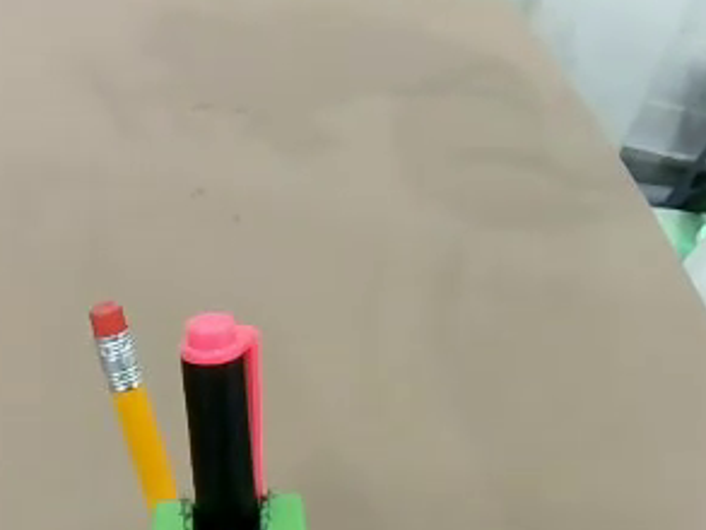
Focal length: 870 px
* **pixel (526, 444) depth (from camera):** 0.376 m.
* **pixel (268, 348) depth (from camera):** 0.374 m.
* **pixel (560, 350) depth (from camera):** 0.424 m.
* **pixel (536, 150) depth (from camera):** 0.550 m.
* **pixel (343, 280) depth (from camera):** 0.417 m.
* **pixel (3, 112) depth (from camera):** 0.440 m.
